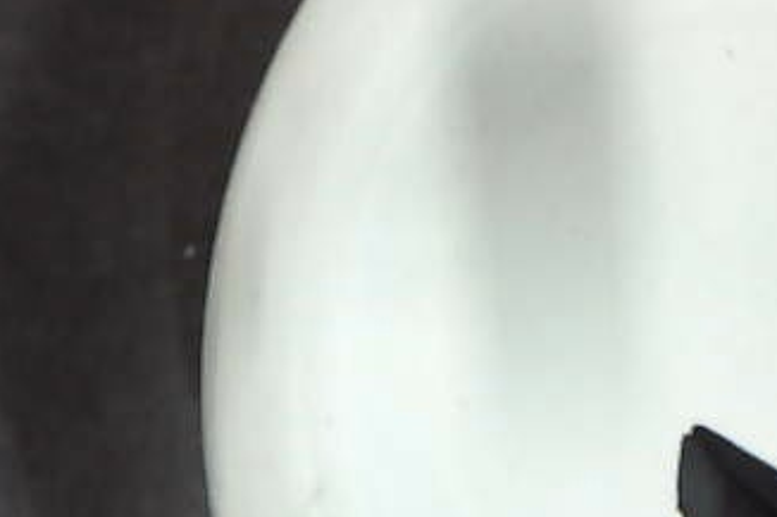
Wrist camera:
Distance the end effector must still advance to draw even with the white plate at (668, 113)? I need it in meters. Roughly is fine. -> approx. 0.08 meters
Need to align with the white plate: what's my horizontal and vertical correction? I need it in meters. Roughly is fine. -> right 0.06 meters / up 0.02 meters
